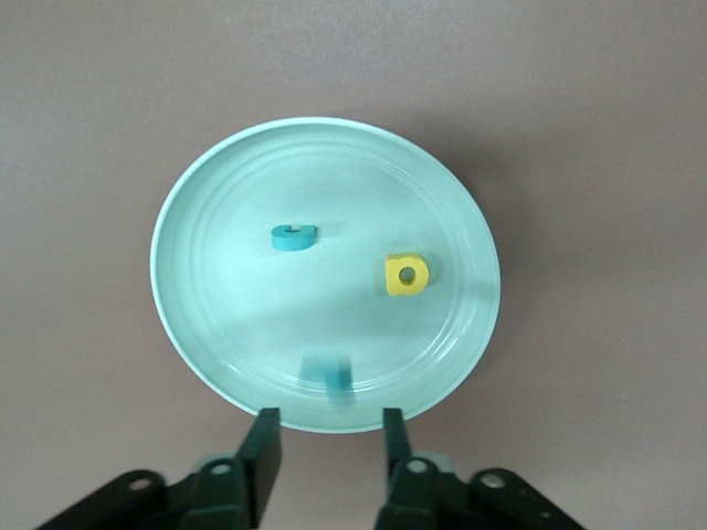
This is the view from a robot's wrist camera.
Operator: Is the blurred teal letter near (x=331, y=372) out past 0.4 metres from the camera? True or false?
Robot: False
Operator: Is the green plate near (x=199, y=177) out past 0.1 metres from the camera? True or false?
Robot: True
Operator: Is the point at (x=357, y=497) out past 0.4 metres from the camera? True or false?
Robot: False
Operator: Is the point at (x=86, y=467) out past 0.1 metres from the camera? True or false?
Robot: True
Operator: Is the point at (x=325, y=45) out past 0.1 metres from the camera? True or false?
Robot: True
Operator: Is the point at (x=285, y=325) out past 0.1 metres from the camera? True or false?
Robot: True
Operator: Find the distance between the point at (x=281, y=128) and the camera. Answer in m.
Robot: 0.215 metres
